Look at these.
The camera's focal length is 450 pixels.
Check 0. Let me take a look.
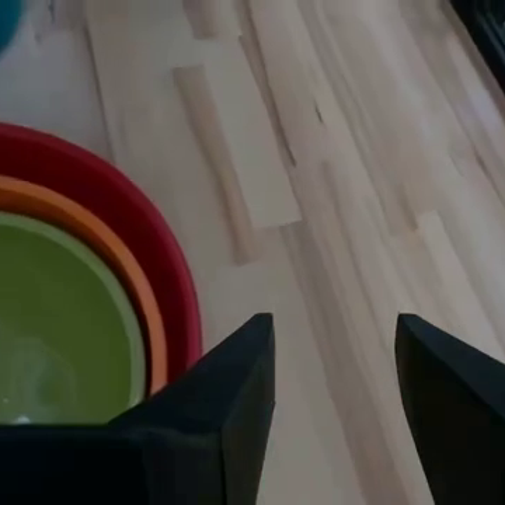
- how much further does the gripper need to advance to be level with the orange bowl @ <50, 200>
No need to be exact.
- Approx. 6 inches.
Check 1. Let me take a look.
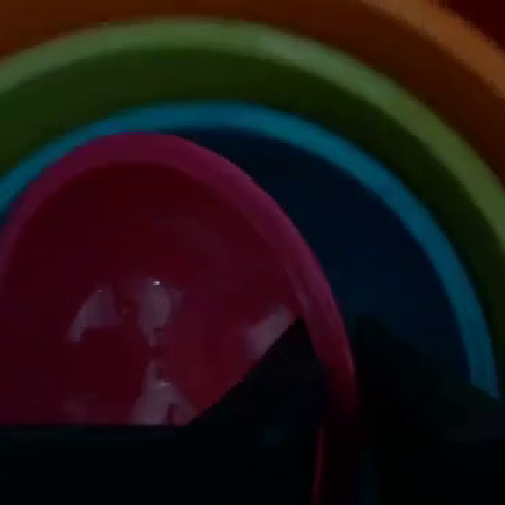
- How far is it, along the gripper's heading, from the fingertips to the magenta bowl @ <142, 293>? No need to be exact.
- The magenta bowl @ <142, 293>: 1 inch.
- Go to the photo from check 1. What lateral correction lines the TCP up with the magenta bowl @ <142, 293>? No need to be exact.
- For the magenta bowl @ <142, 293>: 2 inches left.
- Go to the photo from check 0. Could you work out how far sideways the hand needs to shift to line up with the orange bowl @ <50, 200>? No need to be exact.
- Roughly 6 inches left.
